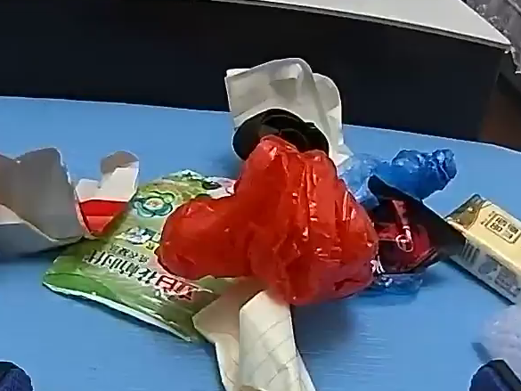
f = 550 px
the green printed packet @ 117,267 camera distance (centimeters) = 28.9
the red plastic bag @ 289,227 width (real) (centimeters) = 8.2
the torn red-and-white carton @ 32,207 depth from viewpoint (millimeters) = 274
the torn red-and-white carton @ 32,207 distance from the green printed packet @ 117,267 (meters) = 0.056
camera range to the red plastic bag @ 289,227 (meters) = 0.229
